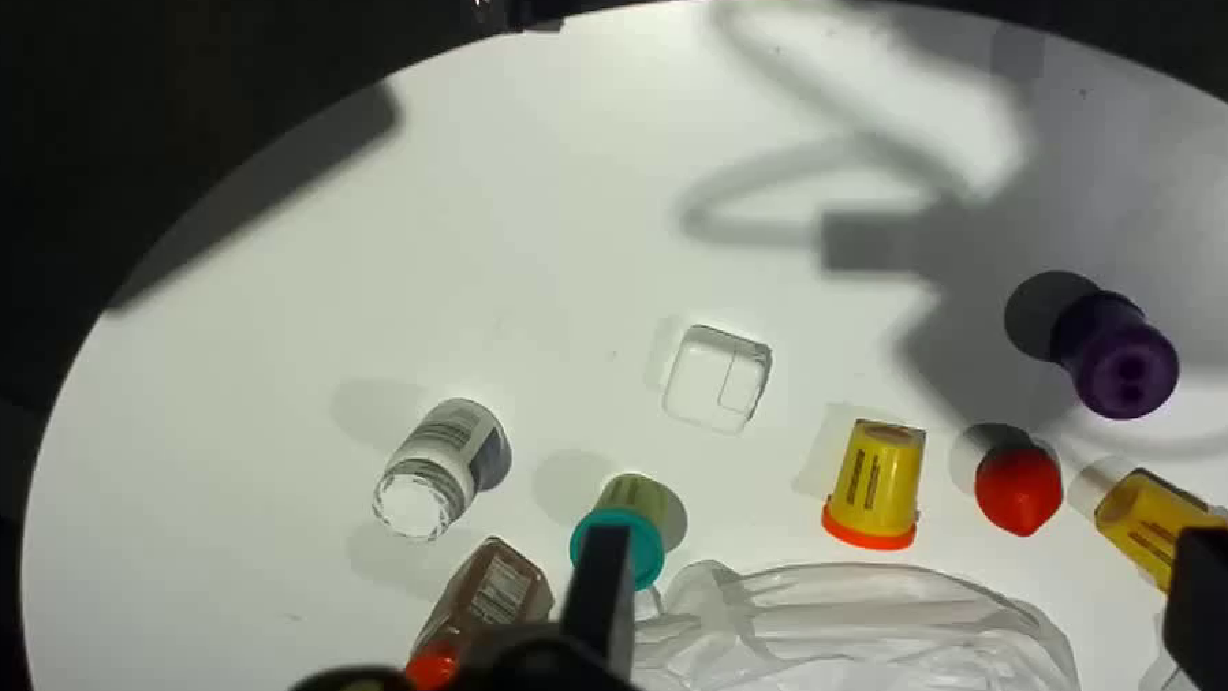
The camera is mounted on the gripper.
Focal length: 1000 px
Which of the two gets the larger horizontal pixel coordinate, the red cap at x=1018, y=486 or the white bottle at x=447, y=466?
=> the red cap
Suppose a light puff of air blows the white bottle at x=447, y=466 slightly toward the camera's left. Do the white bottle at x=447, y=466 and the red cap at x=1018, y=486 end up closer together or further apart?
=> further apart
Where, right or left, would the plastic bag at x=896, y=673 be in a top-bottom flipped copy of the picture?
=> right
